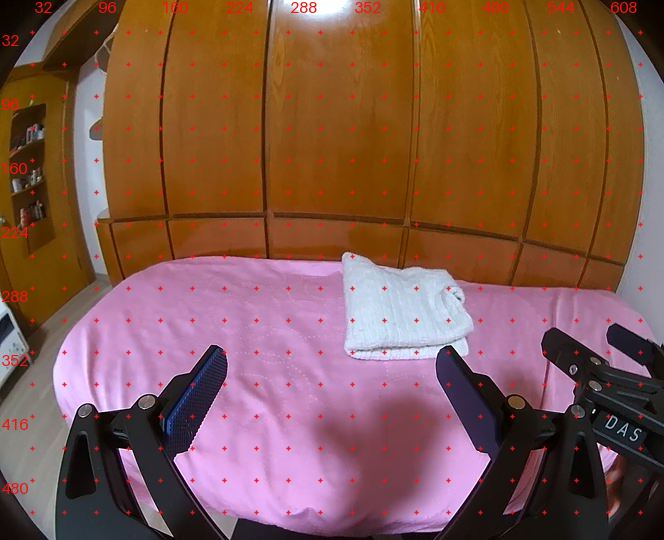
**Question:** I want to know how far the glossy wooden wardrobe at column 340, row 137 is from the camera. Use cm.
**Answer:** The depth is 52.6 centimetres.

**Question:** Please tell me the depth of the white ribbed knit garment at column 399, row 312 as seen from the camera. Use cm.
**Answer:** About 44.5 centimetres.

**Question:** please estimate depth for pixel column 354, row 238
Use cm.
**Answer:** Looks like 63.8 centimetres.

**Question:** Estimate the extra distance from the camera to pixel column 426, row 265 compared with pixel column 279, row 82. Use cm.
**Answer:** That's about 18.4 centimetres.

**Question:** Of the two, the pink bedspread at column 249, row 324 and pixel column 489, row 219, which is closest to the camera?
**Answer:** The pink bedspread at column 249, row 324 is in front.

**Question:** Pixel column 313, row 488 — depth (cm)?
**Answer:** Depth: 20.2 centimetres.

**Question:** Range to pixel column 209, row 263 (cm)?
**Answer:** About 64.1 centimetres.

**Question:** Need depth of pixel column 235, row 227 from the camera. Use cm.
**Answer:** It's 64.8 centimetres away.

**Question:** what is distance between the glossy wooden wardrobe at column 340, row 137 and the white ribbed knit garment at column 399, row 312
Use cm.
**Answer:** My estimate is 40.4 centimetres.

